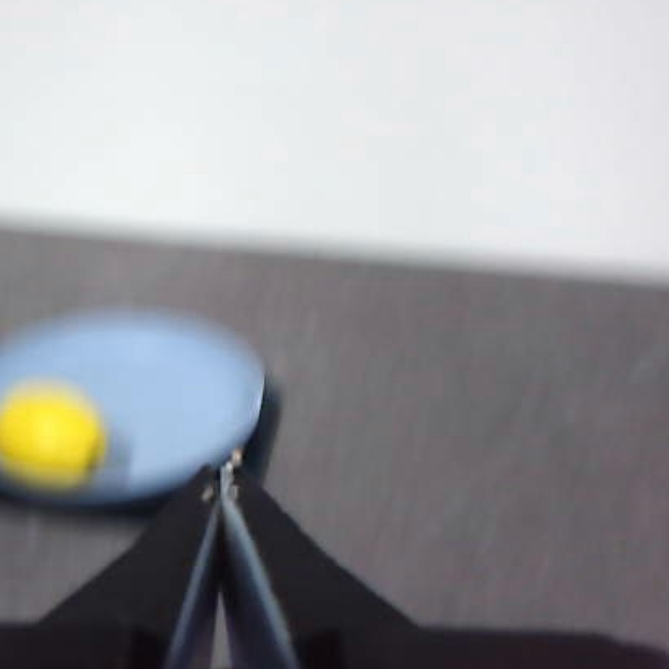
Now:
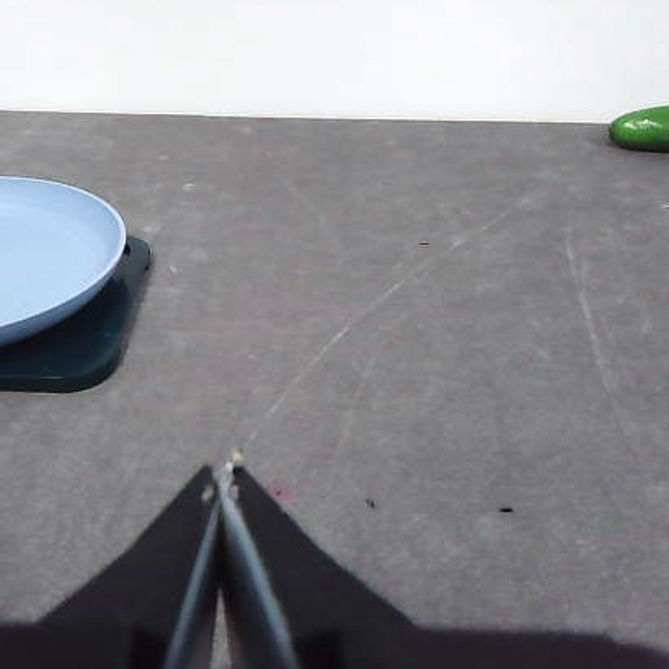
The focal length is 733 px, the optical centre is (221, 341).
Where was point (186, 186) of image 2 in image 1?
[311, 322]
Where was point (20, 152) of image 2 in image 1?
[160, 275]
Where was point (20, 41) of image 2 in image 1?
[165, 171]
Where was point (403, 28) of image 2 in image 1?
[523, 175]
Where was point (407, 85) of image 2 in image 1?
[523, 225]
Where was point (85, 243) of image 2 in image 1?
[223, 388]
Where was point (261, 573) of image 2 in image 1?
on the gripper
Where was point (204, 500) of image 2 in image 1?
on the gripper
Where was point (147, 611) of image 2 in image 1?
on the gripper
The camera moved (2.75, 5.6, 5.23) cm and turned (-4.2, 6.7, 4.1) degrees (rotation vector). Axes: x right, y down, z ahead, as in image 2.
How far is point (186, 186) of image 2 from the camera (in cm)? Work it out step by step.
In image 1: (311, 322)
Lens distortion: small
Without the rotation = (311, 322) rotated by (4.2, -6.7, -4.1) degrees = (222, 265)
Parallax in y = 265 - 186 = 79 px
Pixels from centre = 265 - 341 = -76 px
Depth = (focal length × move down - pixels from centre × move ahead) / parallax = (733 × 5.6 - (-76) × 5.23) / 79 = (4104.8 - (-397.48)) / 79 = 4502.28 / 79 = 57.0 cm
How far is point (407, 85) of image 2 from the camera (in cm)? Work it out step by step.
In image 1: (523, 225)
Lens distortion: small
Without the rotation = (523, 225) rotated by (4.2, -6.7, -4.1) degrees = (420, 157)
Parallax in y = 157 - 85 = 72 px
Pixels from centre = 157 - 341 = -184 px
Depth = (focal length × move down - pixels from centre × move ahead) / parallax = (733 × 5.6 - (-184) × 5.23) / 72 = (4104.8 - (-962.32)) / 72 = 5067.12 / 72 = 70.4 cm
